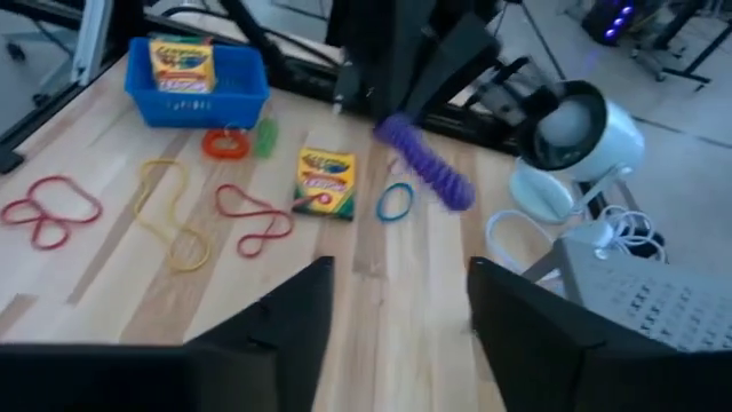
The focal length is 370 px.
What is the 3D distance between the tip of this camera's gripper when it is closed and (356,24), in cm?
14.3

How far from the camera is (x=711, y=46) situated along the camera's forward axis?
4034 mm

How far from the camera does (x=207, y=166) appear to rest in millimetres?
430

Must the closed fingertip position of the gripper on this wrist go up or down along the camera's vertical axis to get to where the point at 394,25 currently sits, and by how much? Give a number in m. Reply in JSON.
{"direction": "up", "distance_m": 0.101}

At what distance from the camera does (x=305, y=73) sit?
57.1cm

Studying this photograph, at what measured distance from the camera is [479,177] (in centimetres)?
55.6

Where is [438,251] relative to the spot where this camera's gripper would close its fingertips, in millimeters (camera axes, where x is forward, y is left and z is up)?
(332, -75, -33)

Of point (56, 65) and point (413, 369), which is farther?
point (56, 65)

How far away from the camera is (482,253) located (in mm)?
458

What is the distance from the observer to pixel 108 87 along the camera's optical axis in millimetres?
469

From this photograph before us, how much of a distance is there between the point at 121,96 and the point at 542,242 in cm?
57.9

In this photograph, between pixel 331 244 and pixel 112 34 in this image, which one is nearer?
pixel 331 244

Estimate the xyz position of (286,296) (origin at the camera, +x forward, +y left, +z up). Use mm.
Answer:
(76, 16, -18)

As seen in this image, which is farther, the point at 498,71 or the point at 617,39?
the point at 617,39

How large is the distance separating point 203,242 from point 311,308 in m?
0.33

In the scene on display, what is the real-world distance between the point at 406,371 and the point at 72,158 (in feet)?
1.33

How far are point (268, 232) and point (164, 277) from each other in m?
0.11

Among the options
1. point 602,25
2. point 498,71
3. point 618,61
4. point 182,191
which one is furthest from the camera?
point 602,25

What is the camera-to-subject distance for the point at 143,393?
0.04 meters

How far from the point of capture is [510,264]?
457 millimetres

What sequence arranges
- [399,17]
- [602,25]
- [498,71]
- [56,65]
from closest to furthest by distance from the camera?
[399,17], [498,71], [56,65], [602,25]

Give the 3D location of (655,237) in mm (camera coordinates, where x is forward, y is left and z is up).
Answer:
(501, -394, -41)

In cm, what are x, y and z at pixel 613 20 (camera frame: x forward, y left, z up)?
(415.9, -279.4, 211.7)

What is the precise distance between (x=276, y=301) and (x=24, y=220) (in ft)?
1.27

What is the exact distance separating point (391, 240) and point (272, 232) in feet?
0.44

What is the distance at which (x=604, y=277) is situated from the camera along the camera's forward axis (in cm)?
26.0

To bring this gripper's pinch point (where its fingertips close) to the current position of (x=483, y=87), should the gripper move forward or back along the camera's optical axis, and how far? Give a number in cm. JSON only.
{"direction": "forward", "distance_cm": 11.3}
